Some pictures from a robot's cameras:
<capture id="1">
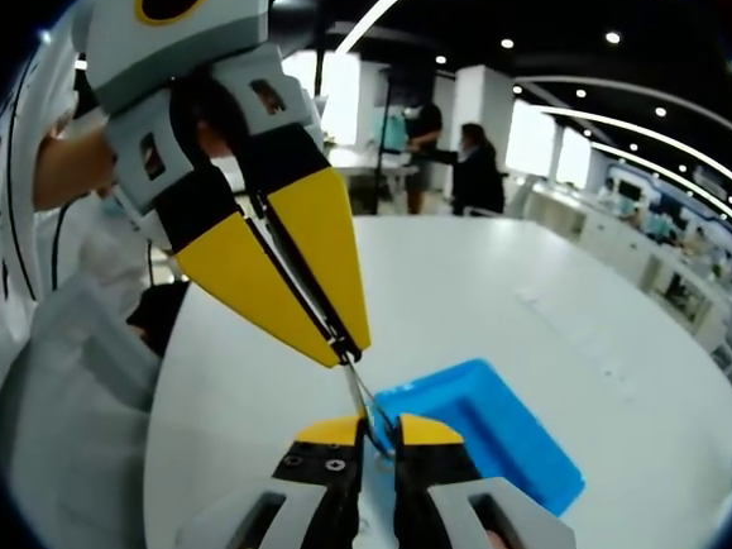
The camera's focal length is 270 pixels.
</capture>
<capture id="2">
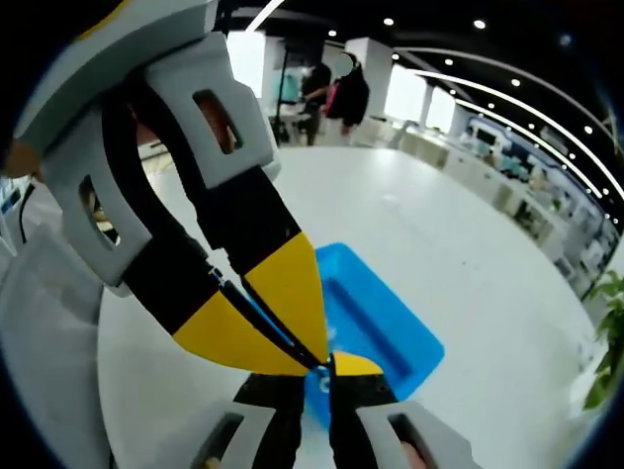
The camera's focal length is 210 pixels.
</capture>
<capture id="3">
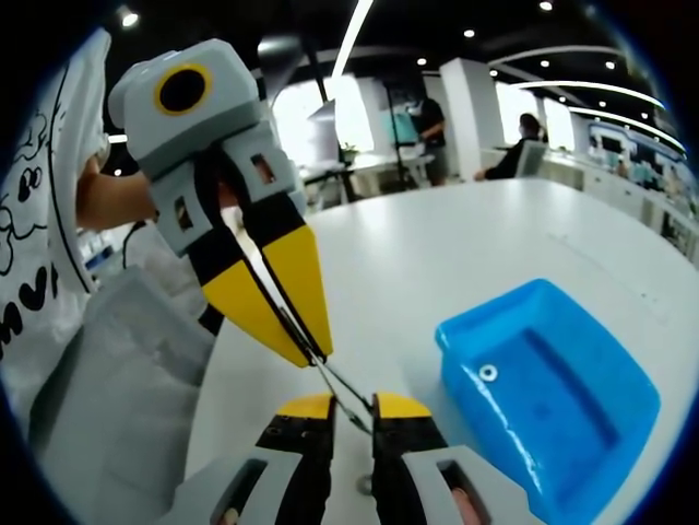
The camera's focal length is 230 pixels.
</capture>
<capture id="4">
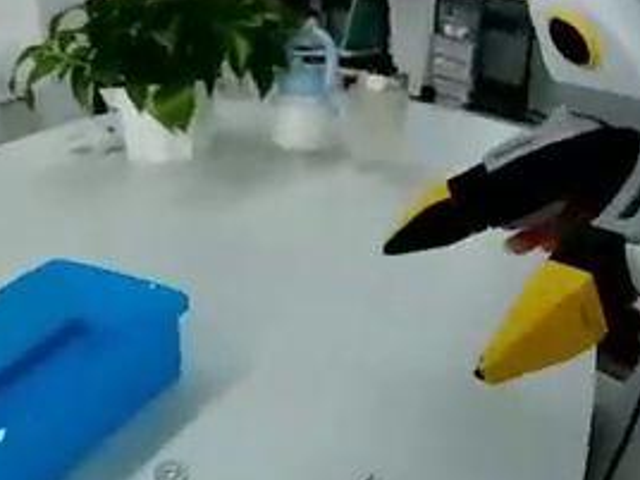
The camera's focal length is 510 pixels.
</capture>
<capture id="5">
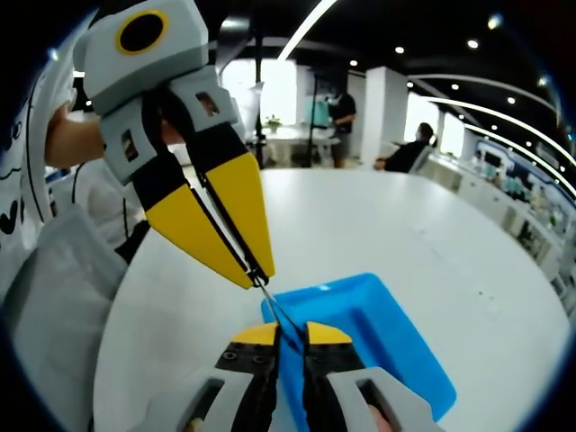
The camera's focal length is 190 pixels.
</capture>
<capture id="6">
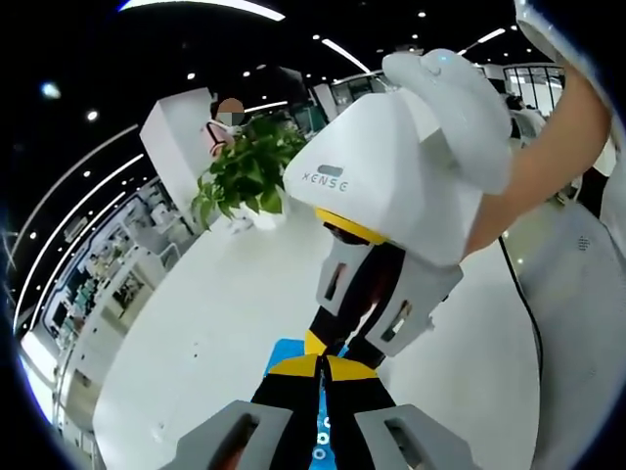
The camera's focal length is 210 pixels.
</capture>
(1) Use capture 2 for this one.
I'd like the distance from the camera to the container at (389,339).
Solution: ~19.3 cm
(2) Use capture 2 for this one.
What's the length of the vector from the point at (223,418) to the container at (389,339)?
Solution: ~19.6 cm
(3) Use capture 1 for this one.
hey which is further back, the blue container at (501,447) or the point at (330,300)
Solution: the blue container at (501,447)
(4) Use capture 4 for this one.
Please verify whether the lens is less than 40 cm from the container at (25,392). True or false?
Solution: true
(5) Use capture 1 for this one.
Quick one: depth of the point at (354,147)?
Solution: ~349.8 cm
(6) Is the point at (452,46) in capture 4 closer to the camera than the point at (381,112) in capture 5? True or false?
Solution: false
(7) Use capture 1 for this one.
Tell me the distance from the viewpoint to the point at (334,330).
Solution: ~6.8 cm
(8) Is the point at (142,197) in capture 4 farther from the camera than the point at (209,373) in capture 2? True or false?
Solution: true
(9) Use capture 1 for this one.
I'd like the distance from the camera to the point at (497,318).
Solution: ~38.4 cm
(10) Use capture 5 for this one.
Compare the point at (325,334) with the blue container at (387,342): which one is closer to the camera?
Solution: the point at (325,334)
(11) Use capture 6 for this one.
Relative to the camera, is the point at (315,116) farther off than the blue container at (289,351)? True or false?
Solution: true
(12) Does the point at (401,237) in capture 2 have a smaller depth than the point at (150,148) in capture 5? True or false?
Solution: false
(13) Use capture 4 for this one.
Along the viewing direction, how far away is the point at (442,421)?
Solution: ~27.6 cm
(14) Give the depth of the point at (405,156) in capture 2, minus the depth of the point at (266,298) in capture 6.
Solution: 50.7 cm
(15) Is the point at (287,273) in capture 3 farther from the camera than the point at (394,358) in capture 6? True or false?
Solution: false
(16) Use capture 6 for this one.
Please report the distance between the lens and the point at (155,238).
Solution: ~179.3 cm
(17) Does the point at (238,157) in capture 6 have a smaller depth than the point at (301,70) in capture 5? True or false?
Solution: true
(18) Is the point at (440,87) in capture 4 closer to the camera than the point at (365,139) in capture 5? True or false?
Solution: false
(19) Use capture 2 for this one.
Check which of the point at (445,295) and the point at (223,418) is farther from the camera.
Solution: the point at (445,295)
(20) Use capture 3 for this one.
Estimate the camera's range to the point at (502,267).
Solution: ~26.8 cm
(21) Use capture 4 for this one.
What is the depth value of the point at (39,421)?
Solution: ~18.2 cm
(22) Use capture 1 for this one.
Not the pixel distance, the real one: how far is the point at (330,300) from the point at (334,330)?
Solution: ~0.9 cm
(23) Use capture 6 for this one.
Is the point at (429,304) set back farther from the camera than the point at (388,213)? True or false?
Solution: true
